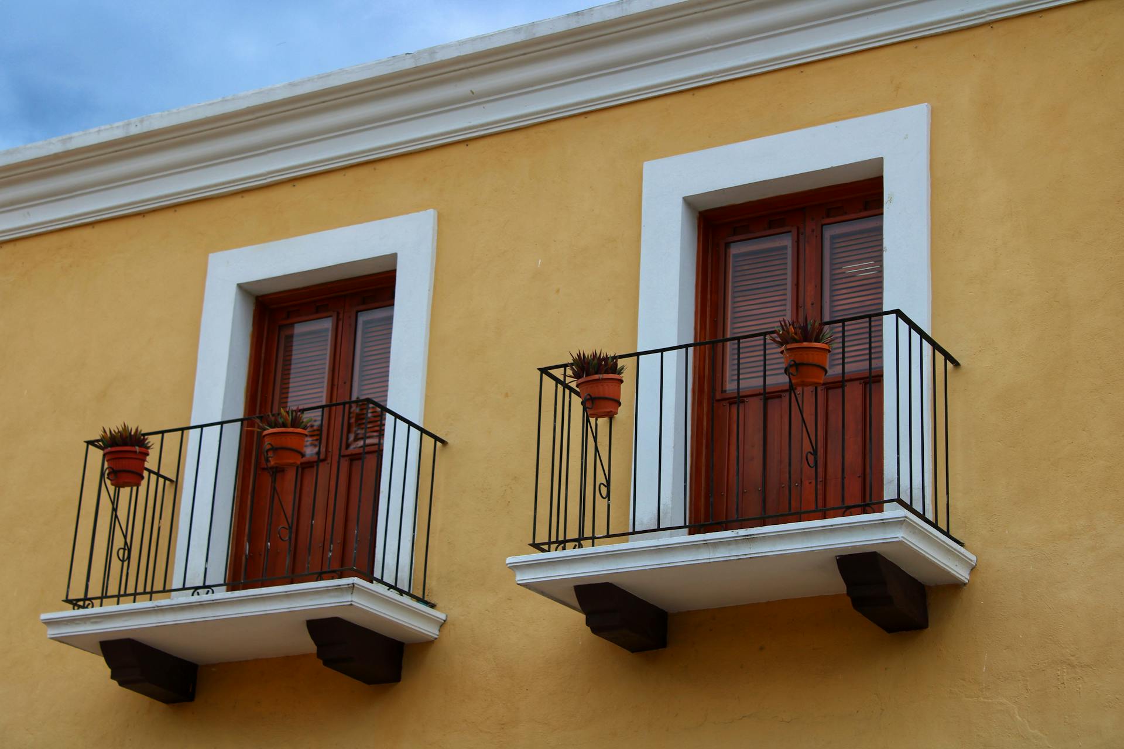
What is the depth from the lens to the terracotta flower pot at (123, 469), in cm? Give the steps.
Opposite edges: (103, 452), (149, 452)
Real size across the line of sight ≈ 25.4 cm
Size in pixels = 149 - 103 = 46 px
Focal length ≈ 2920 px
Depth = focal length × real size / size in pixels = 2920 × 25.4 / 46 = 1612.3 cm
